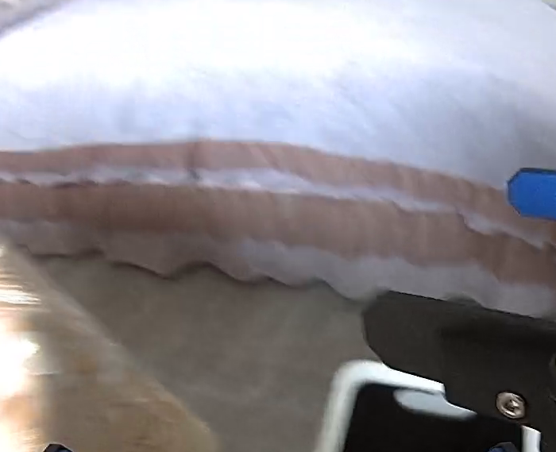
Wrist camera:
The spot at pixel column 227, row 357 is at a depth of 32in.
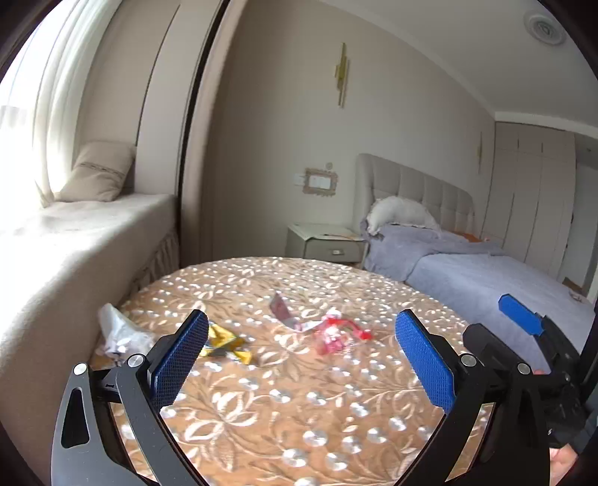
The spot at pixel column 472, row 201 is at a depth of 92in.
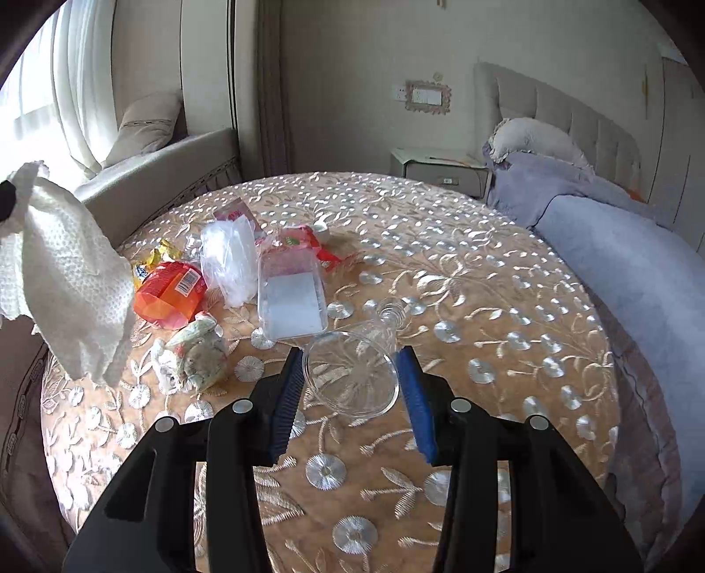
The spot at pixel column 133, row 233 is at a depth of 16in.
